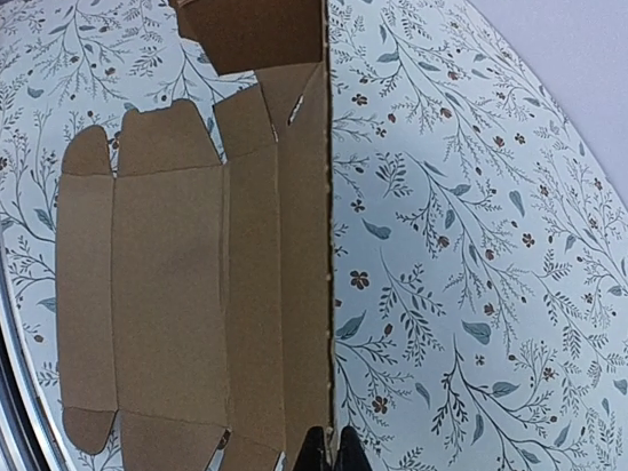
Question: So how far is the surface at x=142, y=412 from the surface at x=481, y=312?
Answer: around 0.294 m

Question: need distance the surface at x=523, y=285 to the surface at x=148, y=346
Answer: around 0.342 m

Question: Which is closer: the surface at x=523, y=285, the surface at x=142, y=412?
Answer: the surface at x=142, y=412

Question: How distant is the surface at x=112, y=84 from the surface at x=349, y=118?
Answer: around 0.253 m

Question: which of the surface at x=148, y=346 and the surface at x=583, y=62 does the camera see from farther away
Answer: the surface at x=583, y=62

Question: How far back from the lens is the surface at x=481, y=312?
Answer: around 0.332 m

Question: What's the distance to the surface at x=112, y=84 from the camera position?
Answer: around 0.352 m

